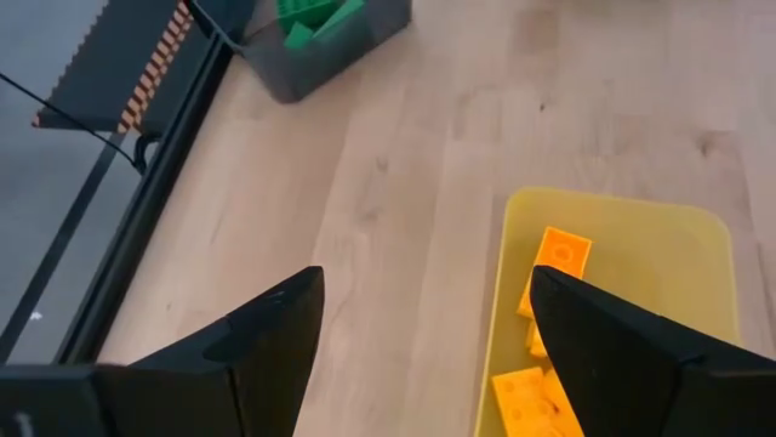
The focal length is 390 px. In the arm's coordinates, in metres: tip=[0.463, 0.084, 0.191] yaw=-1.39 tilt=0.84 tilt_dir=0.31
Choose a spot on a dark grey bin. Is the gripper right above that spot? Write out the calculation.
Dark grey bin: pixel (317, 61)
Spot straight below the gripper: (443, 374)
Error right in the picture ≈ -0.100 m
Error up in the picture ≈ 0.270 m
Picture right, in the arm's axes = (cos(yaw), sin(yaw)) = (cos(-1.39), sin(-1.39)) = (0.180, -0.984)
Picture up, in the arm's axes = (-sin(yaw), cos(yaw)) = (0.984, 0.180)
Move = error right * picture right + error up * picture up = -0.100 * (0.180, -0.984) + 0.270 * (0.984, 0.180) = (0.248, 0.147) m
Target = tip + move = (0.463, 0.084) + (0.248, 0.147) = (0.711, 0.231) m
Length of the move = sqrt(0.248^2 + 0.147^2) = 0.288 m
Lined up (within 0.02 m)? 0.288 >= 0.02, so no
